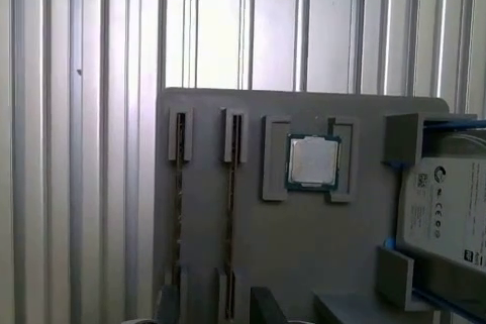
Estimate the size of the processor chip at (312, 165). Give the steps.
True size ≈ 3.7 cm
Edges: (311, 190), (314, 136)
Size in pixels = sqrt((314 - 311)^2 + (190 - 136)^2) = 54 px
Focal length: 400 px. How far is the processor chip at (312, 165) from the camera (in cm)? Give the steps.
Depth = focal length * true size / size in pixels = 400 * 3.7 / 54 = 27.4 cm
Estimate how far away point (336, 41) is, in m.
0.280
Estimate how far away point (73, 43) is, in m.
0.276
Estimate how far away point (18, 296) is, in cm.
28.5
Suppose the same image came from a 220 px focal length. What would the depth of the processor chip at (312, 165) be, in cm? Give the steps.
Depth = focal length * true size / size in pixels = 220 * 3.7 / 54 = 15.1 cm
